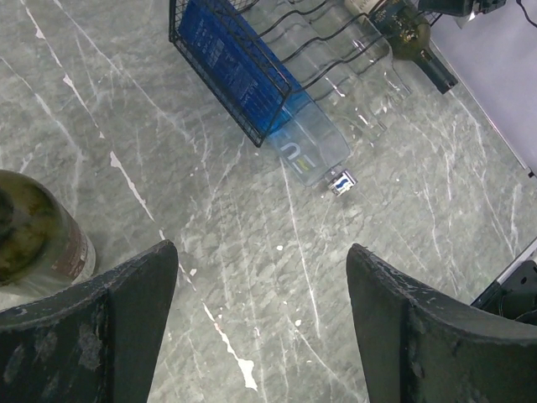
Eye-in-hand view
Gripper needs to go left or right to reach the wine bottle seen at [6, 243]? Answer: Left
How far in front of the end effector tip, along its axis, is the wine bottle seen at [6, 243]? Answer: 3.0 cm
